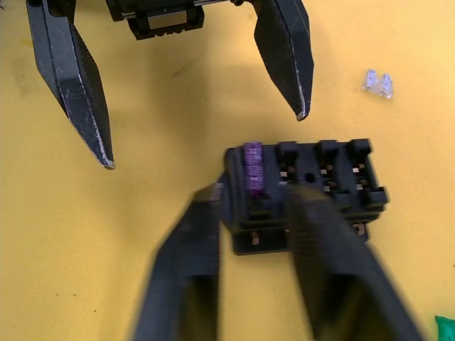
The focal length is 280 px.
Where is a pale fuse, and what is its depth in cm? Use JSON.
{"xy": [378, 83], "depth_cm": 18.7}
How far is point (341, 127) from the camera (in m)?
0.170
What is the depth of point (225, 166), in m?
0.143
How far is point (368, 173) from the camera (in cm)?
13.2
